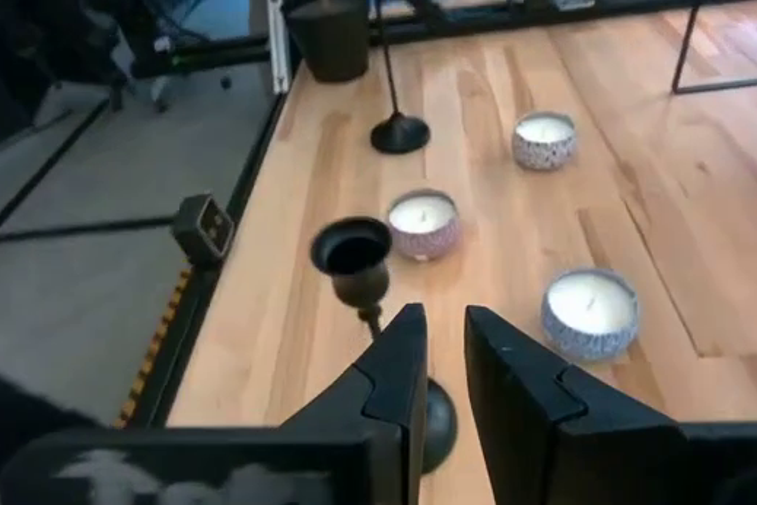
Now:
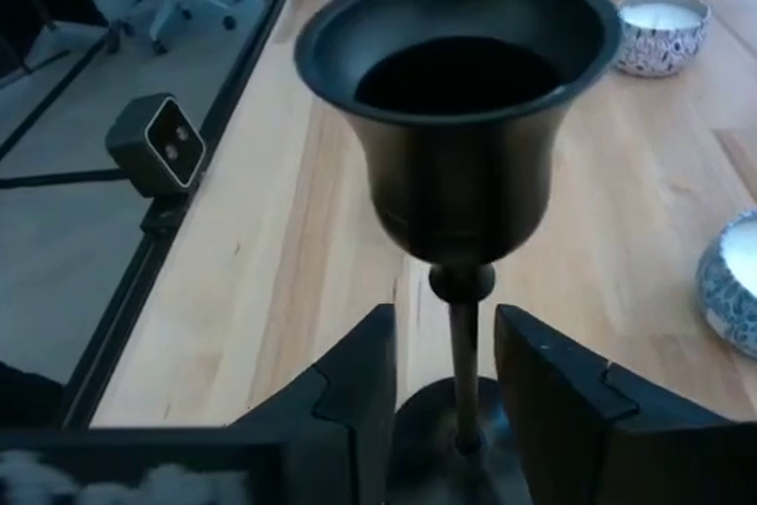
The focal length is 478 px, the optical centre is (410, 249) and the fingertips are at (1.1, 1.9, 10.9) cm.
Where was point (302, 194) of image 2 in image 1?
[301, 259]
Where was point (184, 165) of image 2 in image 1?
[220, 240]
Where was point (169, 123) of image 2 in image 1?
[210, 213]
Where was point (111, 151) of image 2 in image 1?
[175, 234]
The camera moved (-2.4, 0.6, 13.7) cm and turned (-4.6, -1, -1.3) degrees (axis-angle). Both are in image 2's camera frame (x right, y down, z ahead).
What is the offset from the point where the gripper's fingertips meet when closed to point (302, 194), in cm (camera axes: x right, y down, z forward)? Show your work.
Match in image 1: (301, 259)
Lens distortion: small
With the camera's turn undone = (301, 259) rotated by (4.6, 1, 1.3) degrees = (310, 218)
Parallax in y = 218 - 194 = 24 px
Pixels from centre = 218 - 249 = -31 px
Depth = (focal length × move down - pixels from centre × move ahead) / parallax = (478 × 0.6 - (-31) × 13.7) / 24 = (286.8 - (-424.7)) / 24 = 711.5 / 24 = 29.6 cm
Right of the camera = (x - centre x) × depth / focal length = (302 - 410) × 29.6 / 478 = -6.7 cm
Down from the camera = (y - centre y) × depth / focal length = (194 - 249) × 29.6 / 478 = -3.4 cm
From the fingertips = (right, down, depth) - fingertips = (-6.7, -3.4, 29.6) - (1.1, 1.9, 10.9) = (-7.8, -5.3, 18.7) cm
Between the fingers? no
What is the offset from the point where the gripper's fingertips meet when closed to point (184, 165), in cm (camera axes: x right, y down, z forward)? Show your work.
Match in image 1: (220, 240)
Lens distortion: small
With the camera's turn undone = (220, 240) rotated by (4.6, 1, 1.3) degrees = (229, 197)
Parallax in x = 229 - 184 = 45 px
Pixels from centre = 229 - 410 = -181 px
Depth = (focal length × move right - pixels from centre × move ahead) / parallax = (478 × (-2.4) - (-181) × 13.7) / 45 = (-1147.2 - (-2479.7)) / 45 = 1332.5 / 45 = 29.6 cm
Right of the camera = (x - centre x) × depth / focal length = (184 - 410) × 29.6 / 478 = -14.0 cm
Down from the camera = (y - centre y) × depth / focal length = (165 - 249) × 29.6 / 478 = -5.2 cm
From the fingertips = (right, down, depth) - fingertips = (-14.0, -5.2, 29.6) - (1.1, 1.9, 10.9) = (-15.1, -7.1, 18.7) cm
Between the fingers? no
